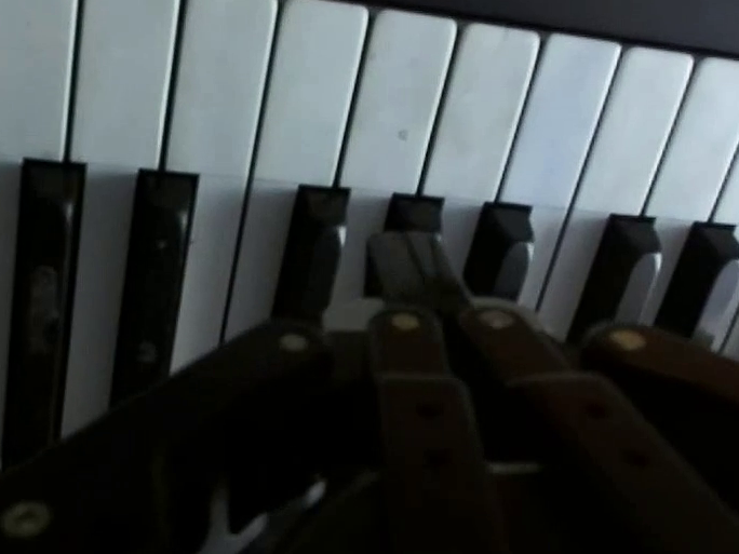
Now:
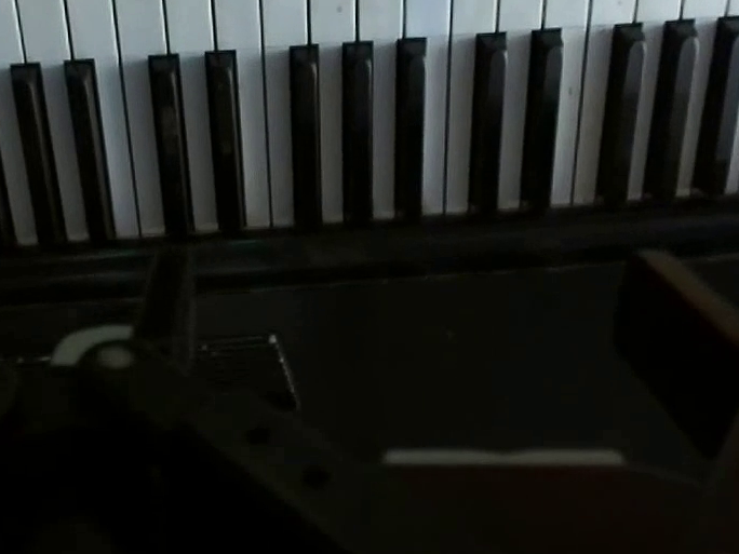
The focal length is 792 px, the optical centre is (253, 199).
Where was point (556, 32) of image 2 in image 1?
[729, 232]
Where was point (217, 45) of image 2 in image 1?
[165, 161]
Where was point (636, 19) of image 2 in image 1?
out of view
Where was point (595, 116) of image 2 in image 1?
hidden
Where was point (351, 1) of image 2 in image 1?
[426, 125]
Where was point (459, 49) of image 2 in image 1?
[577, 235]
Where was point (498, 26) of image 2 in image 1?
[648, 209]
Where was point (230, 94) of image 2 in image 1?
[176, 257]
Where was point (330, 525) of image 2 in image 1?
on the gripper
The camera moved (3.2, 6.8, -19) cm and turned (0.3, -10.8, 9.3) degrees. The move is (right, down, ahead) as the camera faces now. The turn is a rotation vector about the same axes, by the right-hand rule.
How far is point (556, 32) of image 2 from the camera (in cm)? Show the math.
Match in image 1: (729, 232)
Lens distortion: small
With the camera's turn undone = (729, 232) rotated by (-0.3, 10.8, -9.3) degrees = (960, 139)
Parallax in x = 960 - 556 = 404 px
Pixels from centre = 960 - 253 = 707 px
Depth = (focal length × move right - pixels from centre × move ahead) / parallax = (792 × 3.2 - 707 × (-19)) / 404 = (2534.4 - (-13433)) / 404 = 15967.4 / 404 = 39.5 cm
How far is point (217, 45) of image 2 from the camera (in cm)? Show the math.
Match in image 1: (165, 161)
Lens distortion: small
With the camera's turn undone = (165, 161) rotated by (-0.3, 10.8, -9.3) degrees = (309, 168)
Parallax in y = 168 - 45 = 123 px
Pixels from centre = 168 - 199 = -31 px
Depth = (focal length × move down - pixels from centre × move ahead) / parallax = (792 × 6.8 - (-31) × (-19)) / 123 = (5385.6 - 589) / 123 = 4796.6 / 123 = 39.0 cm
